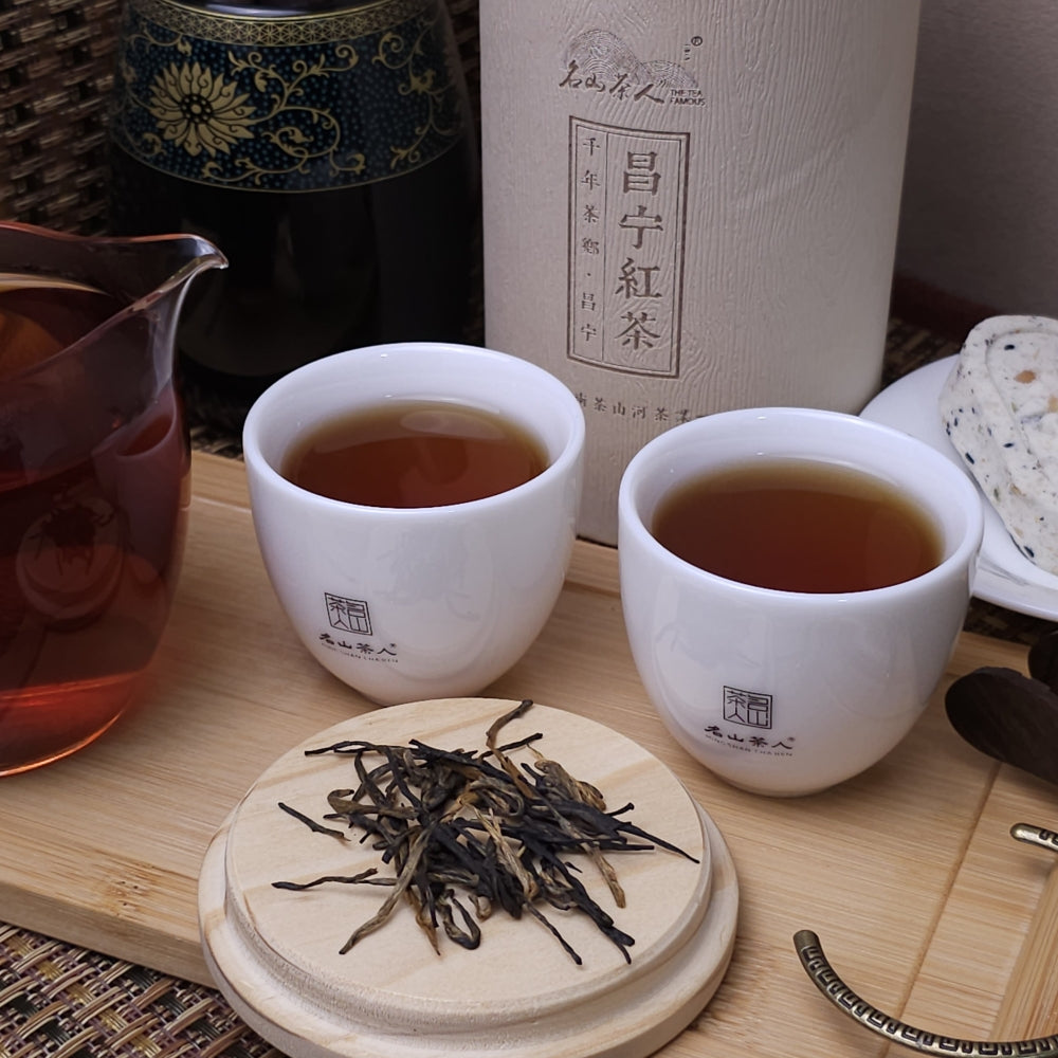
the depth at the cup rim at [802, 413]? [cm]
45.5

Could you check if the white ceramic teacup at [792, 643] is closer to the camera than 30 cm?
No.

For this image, determine the depth of the point at [342, 852]. [cm]
40.5

How far away does the point at [874, 47] sit from the point where this was shot? [cm]
46.0

How far from the camera would you say the point at [817, 867] is? [cm]
42.7

Can you tell how far the point at [386, 444] is from the camera? [cm]
47.1

Give an estimate of the distance between the cup rim at [802, 413] and the white ceramic teacup at [792, 643]. [cm]
6.5

